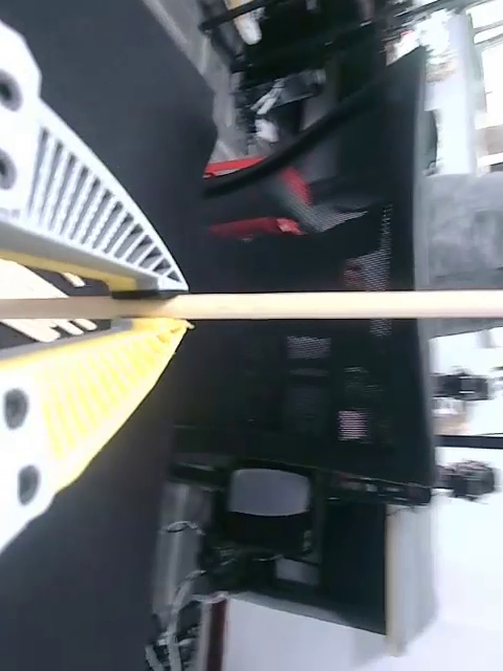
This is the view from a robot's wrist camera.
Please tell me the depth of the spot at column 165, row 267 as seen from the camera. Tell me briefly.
Maybe 11.9 cm.
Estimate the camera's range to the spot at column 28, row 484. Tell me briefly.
Looks like 7.5 cm.
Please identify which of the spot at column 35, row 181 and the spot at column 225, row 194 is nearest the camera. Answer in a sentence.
The spot at column 35, row 181 is closest.
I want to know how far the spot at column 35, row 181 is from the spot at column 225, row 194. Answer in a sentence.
The distance is about 62.1 cm.
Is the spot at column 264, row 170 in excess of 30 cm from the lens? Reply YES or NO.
YES
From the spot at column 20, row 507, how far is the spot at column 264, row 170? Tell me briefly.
Looks like 62.1 cm.
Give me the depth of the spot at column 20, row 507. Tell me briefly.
About 7.2 cm from the camera.
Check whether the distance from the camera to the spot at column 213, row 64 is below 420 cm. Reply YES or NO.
YES
